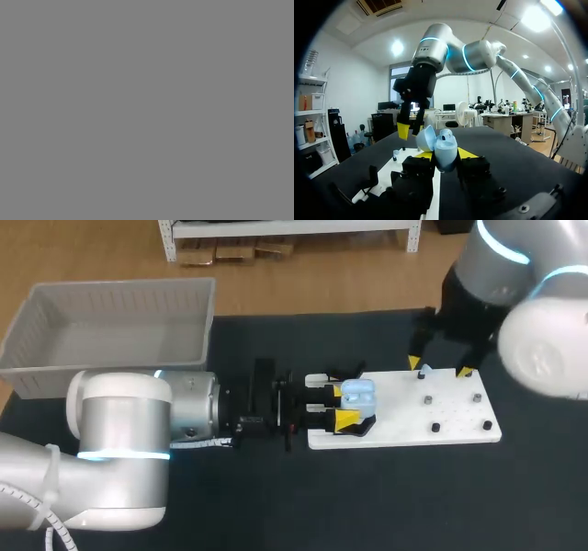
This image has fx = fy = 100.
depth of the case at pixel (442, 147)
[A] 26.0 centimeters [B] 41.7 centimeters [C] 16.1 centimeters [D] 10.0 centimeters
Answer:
D
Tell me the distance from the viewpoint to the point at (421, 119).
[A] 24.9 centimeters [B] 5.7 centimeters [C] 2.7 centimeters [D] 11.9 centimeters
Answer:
A
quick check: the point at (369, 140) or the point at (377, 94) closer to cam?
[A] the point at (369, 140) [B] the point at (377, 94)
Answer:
A
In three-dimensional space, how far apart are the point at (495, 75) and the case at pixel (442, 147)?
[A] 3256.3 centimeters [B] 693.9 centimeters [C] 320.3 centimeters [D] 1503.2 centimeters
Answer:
C
